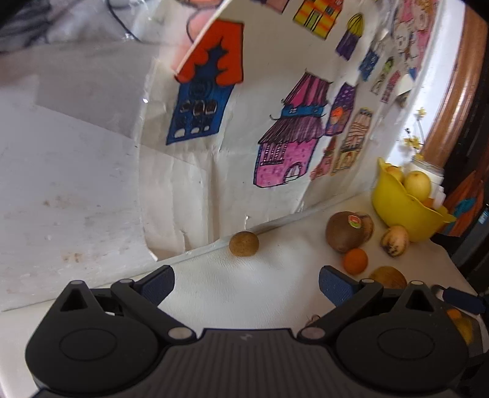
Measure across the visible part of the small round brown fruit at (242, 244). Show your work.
Physical size ≈ 3.1 cm
Opposite edges: (228, 245), (259, 243)
Apparent size = √((259 − 228)² + (245 − 243)²) = 31 px
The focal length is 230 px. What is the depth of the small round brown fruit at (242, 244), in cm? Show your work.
Distance from the camera = focal length × physical size / apparent size = 230 × 3.1 / 31 = 23.0 cm
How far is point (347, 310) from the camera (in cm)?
7.0
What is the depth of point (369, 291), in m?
0.082
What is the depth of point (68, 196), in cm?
10.2
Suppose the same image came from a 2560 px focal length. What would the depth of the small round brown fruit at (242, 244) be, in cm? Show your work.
Distance from the camera = focal length × physical size / apparent size = 2560 × 3.1 / 31 = 256.0 cm
